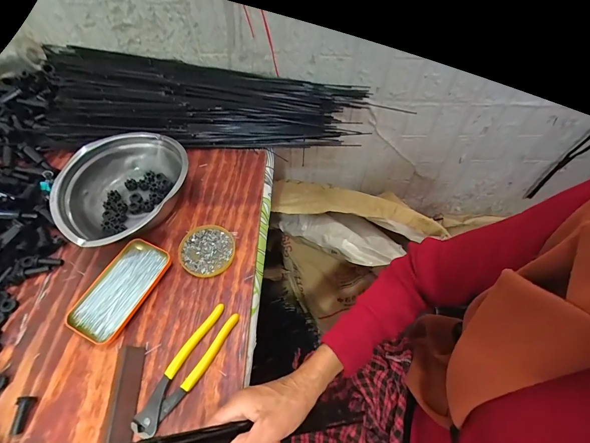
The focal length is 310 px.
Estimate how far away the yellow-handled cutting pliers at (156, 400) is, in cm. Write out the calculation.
Edge pixels: (235, 313), (141, 438)
Physical size parallel to the image plane ~ 19.6 cm
Size in the image = sqrt((235 - 141)**2 + (438 - 313)**2) = 156 px
Distance = focal length * physical size / size in the image = 310 * 19.6 / 156 = 38.9 cm
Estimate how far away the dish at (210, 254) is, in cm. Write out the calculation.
Edge pixels: (178, 251), (235, 251)
Physical size parallel to the image plane ~ 8.7 cm
Size in the image = 235 - 178 = 57 px
Distance = focal length * physical size / size in the image = 310 * 8.7 / 57 = 47.3 cm
